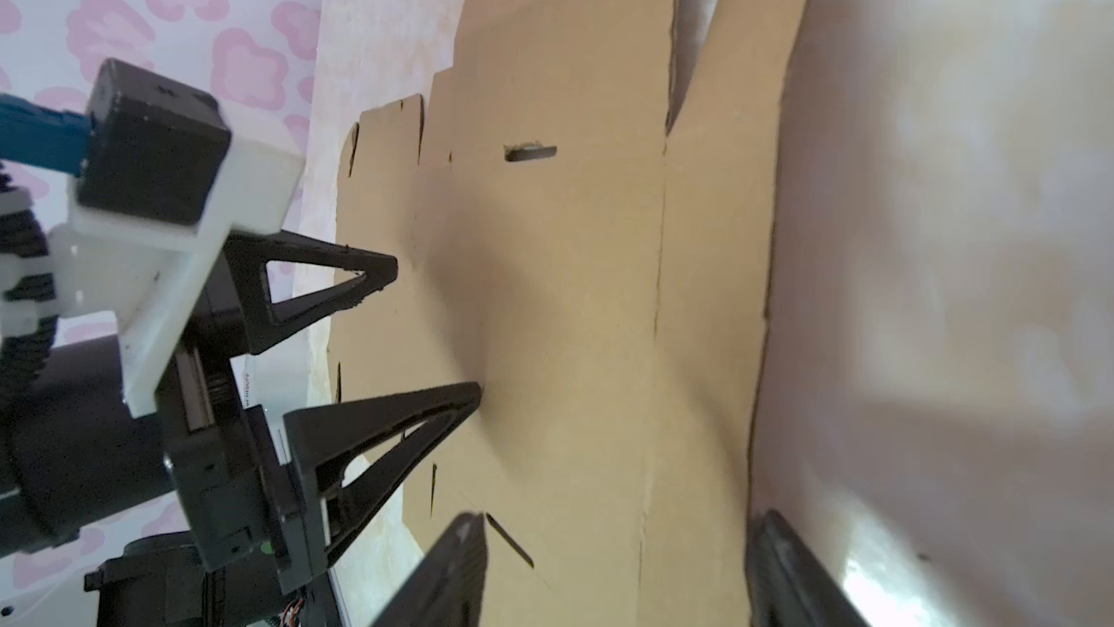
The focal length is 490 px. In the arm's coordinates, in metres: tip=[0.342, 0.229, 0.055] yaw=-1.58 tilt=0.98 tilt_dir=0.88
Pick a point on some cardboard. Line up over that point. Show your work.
Cardboard: pixel (580, 290)
Where the gripper would land: (740, 485)
Offset right in the picture ≈ -0.062 m
Offset up in the picture ≈ 0.047 m
Picture right, in the arm's axes = (cos(yaw), sin(yaw)) = (cos(-1.58), sin(-1.58)) = (-0.009, -1.000)
Picture up, in the arm's axes = (-sin(yaw), cos(yaw)) = (1.000, -0.009)
Move = offset right × picture right + offset up × picture up = -0.062 × (-0.009, -1.000) + 0.047 × (1.000, -0.009) = (0.048, 0.062) m
New position = tip + move = (0.342, 0.229) + (0.048, 0.062) = (0.390, 0.291) m
Distance to move = √(0.048² + 0.062²) = 0.078 m
Already lined up (within 0.02 m)? 0.078 ≥ 0.02, so no
